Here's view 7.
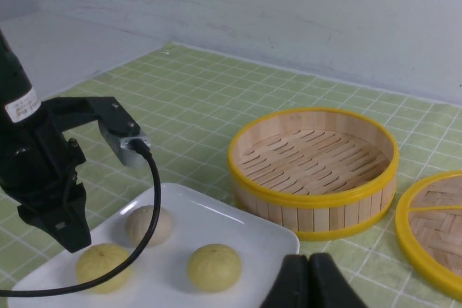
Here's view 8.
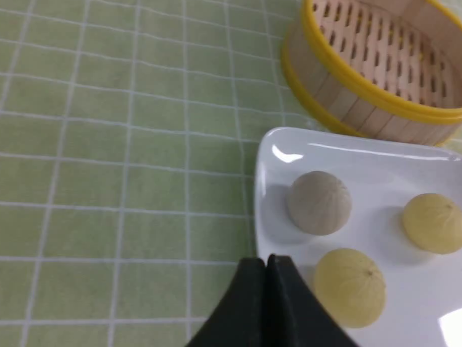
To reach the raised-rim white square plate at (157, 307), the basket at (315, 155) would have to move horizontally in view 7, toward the left.
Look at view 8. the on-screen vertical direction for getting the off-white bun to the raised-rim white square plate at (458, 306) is down
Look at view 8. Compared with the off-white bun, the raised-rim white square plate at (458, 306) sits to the right in the photo.
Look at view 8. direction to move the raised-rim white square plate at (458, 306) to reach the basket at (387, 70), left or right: left
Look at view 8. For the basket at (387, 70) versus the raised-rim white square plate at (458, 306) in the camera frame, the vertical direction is up.
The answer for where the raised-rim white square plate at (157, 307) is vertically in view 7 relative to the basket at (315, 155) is down.
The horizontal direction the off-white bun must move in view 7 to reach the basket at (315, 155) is right.
